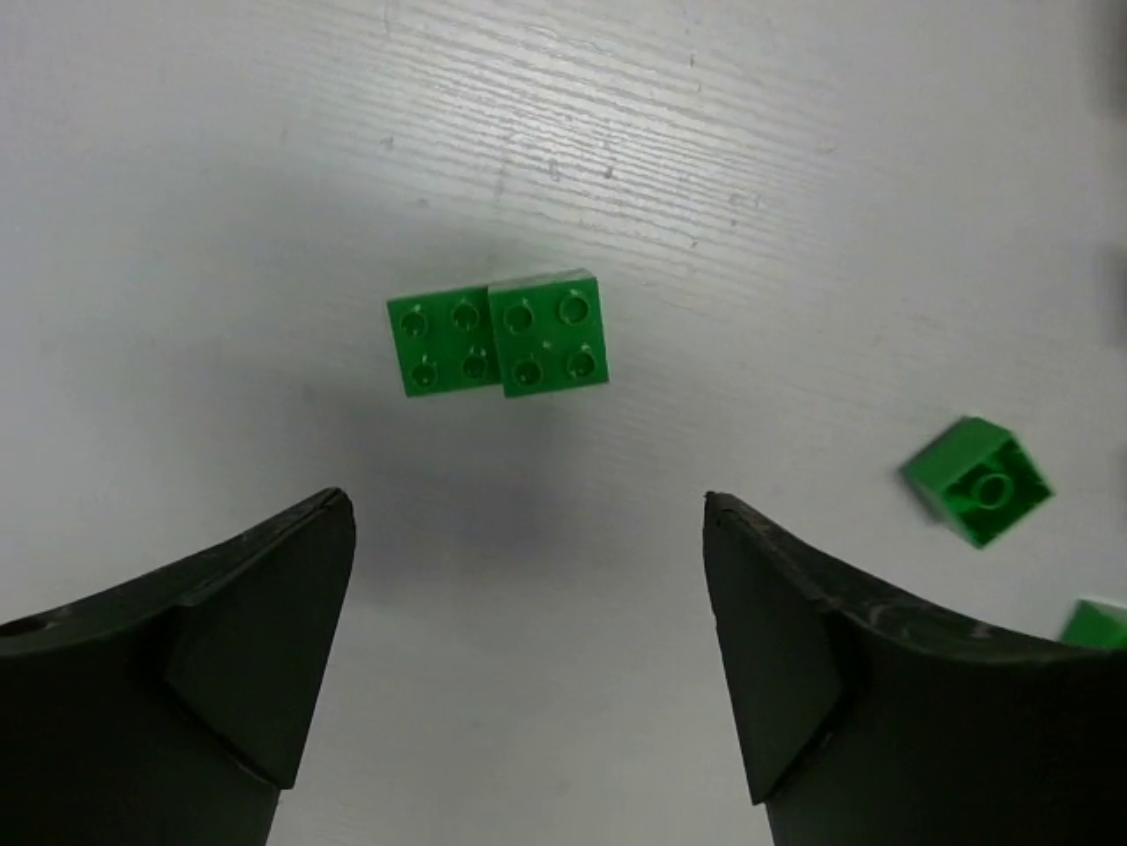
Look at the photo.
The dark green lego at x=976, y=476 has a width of 3.4 cm.
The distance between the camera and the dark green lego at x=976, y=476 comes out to 23.5 cm.
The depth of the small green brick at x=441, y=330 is 21.6 cm.
